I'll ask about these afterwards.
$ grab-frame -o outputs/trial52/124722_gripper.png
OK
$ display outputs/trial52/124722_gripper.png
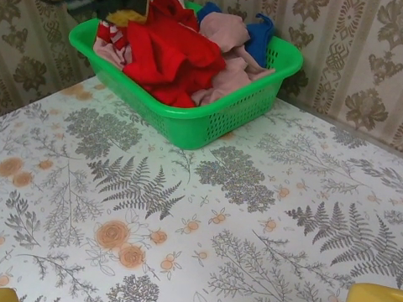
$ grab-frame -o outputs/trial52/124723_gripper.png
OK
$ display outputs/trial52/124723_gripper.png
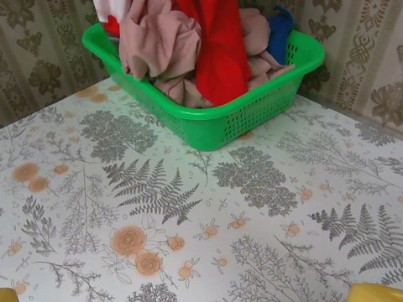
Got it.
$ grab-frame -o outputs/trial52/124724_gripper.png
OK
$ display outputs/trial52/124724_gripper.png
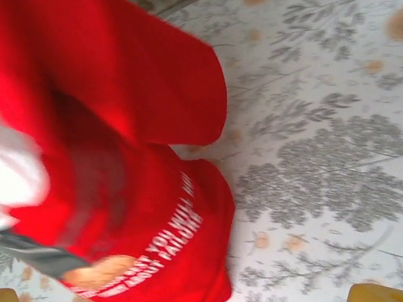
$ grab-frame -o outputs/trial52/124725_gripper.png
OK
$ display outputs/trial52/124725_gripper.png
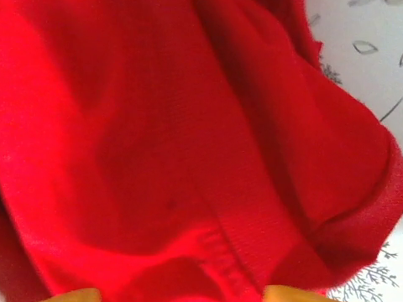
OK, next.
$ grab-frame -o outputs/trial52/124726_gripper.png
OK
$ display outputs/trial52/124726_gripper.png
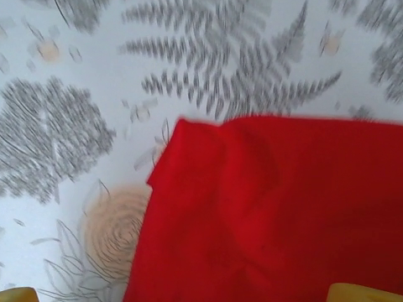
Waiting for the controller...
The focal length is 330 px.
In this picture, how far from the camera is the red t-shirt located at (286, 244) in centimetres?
14 cm
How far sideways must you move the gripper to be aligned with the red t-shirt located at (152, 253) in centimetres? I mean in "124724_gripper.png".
Left: 2 cm
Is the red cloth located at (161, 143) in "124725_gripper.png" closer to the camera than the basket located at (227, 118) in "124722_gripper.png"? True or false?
True
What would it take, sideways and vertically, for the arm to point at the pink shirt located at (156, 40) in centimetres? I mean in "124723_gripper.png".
Left: 3 cm / up: 5 cm
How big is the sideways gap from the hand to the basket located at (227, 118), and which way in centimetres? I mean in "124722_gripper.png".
Right: 7 cm
